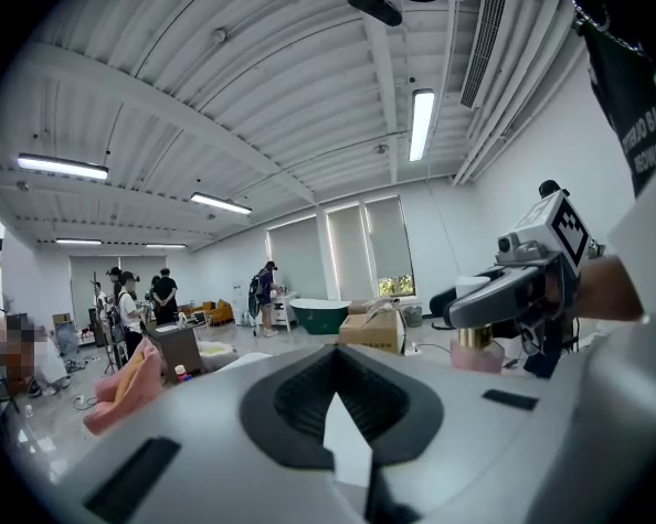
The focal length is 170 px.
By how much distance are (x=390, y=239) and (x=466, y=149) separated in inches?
88.13

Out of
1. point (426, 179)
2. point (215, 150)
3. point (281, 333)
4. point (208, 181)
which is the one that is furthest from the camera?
point (281, 333)

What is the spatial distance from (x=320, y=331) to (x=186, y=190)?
357.3cm

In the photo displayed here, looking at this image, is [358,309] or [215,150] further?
[358,309]

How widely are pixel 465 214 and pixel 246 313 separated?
19.111ft

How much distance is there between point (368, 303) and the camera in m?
2.663

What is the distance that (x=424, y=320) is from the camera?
9.294ft

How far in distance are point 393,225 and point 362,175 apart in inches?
47.12

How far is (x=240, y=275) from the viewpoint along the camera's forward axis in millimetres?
4702

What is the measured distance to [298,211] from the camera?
4063 mm

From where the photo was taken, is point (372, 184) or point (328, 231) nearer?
point (372, 184)

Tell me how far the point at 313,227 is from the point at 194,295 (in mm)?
5246

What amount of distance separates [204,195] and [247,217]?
212.1cm

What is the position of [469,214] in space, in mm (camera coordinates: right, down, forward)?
(2785, -955, 2614)

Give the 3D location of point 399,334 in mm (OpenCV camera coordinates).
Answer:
(845, 869, 1788)

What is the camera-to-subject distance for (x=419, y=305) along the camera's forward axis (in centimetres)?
295.4

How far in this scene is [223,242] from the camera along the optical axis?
4.970 metres

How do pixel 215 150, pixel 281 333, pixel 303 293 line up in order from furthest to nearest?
pixel 303 293
pixel 281 333
pixel 215 150

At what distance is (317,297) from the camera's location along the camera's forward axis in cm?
392.4

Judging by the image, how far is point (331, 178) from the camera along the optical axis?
299.0 centimetres

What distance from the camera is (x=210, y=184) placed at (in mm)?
2357

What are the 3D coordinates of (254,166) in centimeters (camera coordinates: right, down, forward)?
(-97.3, -127.2, 193.9)
